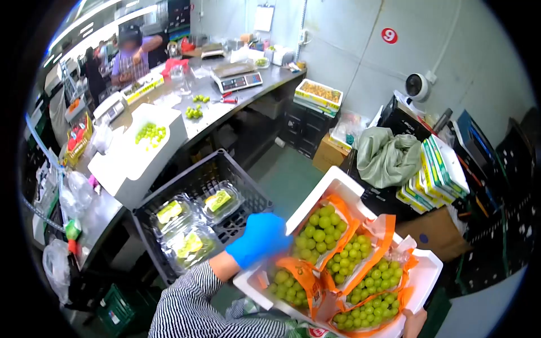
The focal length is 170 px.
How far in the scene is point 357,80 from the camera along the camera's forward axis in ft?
5.08

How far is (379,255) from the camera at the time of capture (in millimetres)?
377

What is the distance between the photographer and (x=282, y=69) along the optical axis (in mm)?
1565

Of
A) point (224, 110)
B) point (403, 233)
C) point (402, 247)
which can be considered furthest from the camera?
point (403, 233)

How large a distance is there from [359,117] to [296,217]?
1679 mm

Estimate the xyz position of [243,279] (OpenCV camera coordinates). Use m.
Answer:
(-0.079, 0.219, 0.293)

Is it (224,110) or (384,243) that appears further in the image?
(224,110)

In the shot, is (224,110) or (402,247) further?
(224,110)

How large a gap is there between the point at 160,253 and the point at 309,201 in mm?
581

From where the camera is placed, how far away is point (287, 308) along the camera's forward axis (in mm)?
306

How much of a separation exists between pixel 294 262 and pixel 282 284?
69mm

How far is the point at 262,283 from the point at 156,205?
53.5 cm

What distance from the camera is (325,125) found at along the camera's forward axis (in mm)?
1588

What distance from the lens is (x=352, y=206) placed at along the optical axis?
1.406 ft

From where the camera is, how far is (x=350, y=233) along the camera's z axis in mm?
410

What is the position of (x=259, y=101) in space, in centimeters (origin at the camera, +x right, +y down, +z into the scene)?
(-25.8, -78.9, 184.9)

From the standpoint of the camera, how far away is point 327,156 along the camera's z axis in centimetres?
181.8

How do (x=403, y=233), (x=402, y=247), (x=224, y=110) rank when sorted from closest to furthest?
(x=402, y=247) → (x=224, y=110) → (x=403, y=233)

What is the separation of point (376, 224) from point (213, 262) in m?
0.39

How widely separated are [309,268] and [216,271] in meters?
0.23

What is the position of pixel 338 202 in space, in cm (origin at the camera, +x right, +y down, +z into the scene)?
(15.3, 8.6, 45.1)

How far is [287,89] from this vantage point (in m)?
1.71
